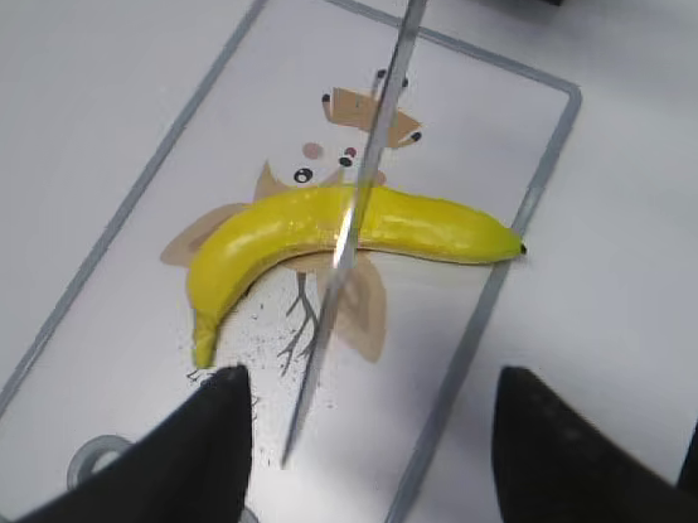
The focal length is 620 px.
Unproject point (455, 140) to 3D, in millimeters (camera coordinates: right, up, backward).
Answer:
(64, 73, -371)

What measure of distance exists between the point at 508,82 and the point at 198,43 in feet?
0.660

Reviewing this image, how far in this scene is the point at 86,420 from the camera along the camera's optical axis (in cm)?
34.2

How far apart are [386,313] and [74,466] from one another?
18.4 centimetres

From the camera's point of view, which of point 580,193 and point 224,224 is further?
point 580,193

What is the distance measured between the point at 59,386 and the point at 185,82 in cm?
19.8

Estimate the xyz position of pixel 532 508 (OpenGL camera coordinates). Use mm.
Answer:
(29, -38, -97)

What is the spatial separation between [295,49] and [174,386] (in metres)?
0.219

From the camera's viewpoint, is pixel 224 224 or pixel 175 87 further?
pixel 175 87

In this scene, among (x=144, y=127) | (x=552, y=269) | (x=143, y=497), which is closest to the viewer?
(x=143, y=497)

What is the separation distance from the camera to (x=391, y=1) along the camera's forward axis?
40.2 cm

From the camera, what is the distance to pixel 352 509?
0.320m

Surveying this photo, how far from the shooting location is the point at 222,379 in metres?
0.110

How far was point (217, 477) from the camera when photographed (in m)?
0.098

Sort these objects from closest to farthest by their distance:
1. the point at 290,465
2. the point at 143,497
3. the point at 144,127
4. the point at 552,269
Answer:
the point at 143,497
the point at 290,465
the point at 552,269
the point at 144,127

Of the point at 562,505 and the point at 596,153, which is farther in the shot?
the point at 596,153

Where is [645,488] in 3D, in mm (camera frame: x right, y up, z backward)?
(37, -28, -77)

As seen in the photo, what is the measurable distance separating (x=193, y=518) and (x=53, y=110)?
379 millimetres

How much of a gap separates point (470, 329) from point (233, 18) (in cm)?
25.3

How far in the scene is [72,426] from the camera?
342mm

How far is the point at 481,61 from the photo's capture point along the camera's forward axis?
1.268ft

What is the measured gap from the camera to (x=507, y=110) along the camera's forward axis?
14.79 inches

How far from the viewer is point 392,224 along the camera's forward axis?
326mm
